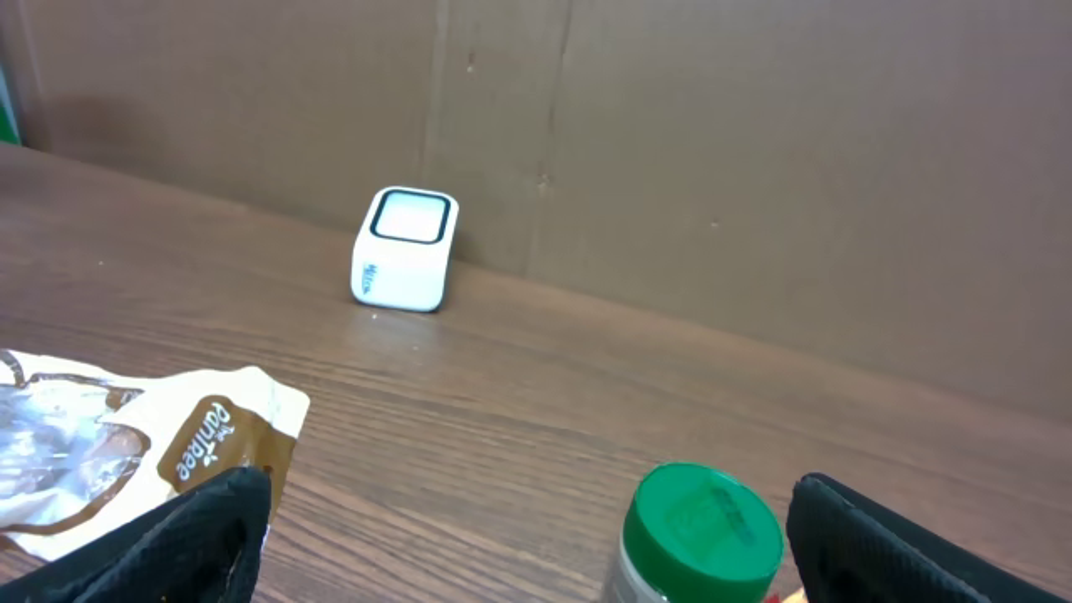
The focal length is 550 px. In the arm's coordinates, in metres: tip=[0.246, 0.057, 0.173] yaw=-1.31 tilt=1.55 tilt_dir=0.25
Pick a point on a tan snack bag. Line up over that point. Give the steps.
Tan snack bag: pixel (118, 441)
Where the gripper would land: below the image
Error right in the image: about -0.199 m
Error up in the image: about 0.155 m
Image right, in the arm's axes = (cos(yaw), sin(yaw)) = (cos(-1.31), sin(-1.31)) = (0.258, -0.966)
Image up, in the arm's axes = (-sin(yaw), cos(yaw)) = (0.966, 0.258)
Move = error right * image right + error up * image up = -0.199 * (0.258, -0.966) + 0.155 * (0.966, 0.258) = (0.098, 0.232) m
New position = tip + move = (0.246, 0.057) + (0.098, 0.232) = (0.344, 0.289) m
Length of the move = sqrt(0.098^2 + 0.232^2) = 0.252 m
Already lined up (within 0.02 m)? 0.252 >= 0.02, so no
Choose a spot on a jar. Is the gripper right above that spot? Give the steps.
Jar: pixel (700, 545)
Where the gripper would land: below the image
Error right in the image: about 0.085 m
Error up in the image: about 0.082 m
Image right, in the arm's axes = (cos(yaw), sin(yaw)) = (cos(-1.31), sin(-1.31)) = (0.258, -0.966)
Image up, in the arm's axes = (-sin(yaw), cos(yaw)) = (0.966, 0.258)
Move = error right * image right + error up * image up = 0.085 * (0.258, -0.966) + 0.082 * (0.966, 0.258) = (0.101, -0.061) m
New position = tip + move = (0.246, 0.057) + (0.101, -0.061) = (0.347, -0.004) m
Length of the move = sqrt(0.101^2 + (-0.061)^2) = 0.118 m
Lined up (within 0.02 m)? 0.118 >= 0.02, so no
